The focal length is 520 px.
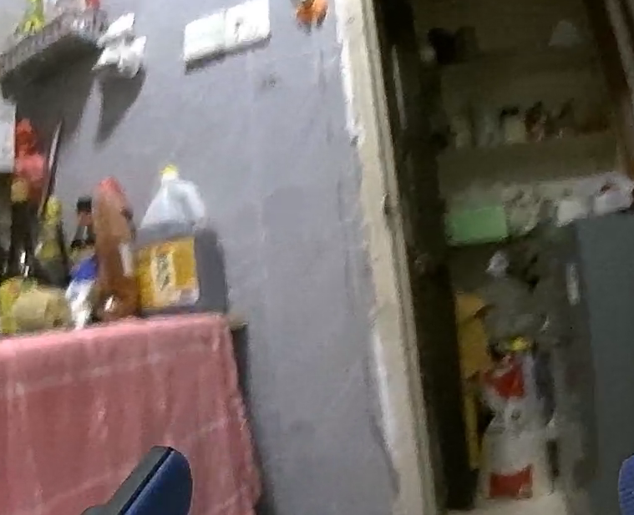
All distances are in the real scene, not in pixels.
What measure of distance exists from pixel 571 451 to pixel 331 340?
34.93 inches

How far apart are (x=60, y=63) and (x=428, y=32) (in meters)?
1.597

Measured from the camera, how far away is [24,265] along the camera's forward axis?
2.472 ft

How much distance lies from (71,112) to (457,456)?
1460 millimetres

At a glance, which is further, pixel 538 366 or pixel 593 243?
pixel 538 366

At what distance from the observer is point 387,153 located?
800 mm

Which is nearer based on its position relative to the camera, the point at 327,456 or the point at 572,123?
the point at 327,456

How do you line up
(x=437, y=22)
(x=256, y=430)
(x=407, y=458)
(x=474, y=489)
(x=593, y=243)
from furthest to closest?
(x=437, y=22), (x=474, y=489), (x=593, y=243), (x=256, y=430), (x=407, y=458)

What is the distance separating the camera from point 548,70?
1883 millimetres

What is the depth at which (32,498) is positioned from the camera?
37.0cm

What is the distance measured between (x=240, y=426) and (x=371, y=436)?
0.202 meters

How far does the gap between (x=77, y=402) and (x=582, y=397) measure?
3.514 feet

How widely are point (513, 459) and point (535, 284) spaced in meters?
0.593

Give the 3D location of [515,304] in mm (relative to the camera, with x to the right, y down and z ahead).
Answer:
(670, 154, 1641)

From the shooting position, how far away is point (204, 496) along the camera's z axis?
1.995 feet

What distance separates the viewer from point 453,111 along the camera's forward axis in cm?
201.0

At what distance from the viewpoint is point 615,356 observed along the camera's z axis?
0.942 metres

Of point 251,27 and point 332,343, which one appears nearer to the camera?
point 332,343

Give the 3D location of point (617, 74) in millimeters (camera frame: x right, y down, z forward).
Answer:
(1161, -766, 1703)

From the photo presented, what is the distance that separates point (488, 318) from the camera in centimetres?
167.6

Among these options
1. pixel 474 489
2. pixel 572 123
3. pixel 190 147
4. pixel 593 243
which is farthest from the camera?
pixel 572 123

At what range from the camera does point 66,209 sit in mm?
966

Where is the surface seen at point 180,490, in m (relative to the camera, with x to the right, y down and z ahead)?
(-0.031, 0.049, 0.100)
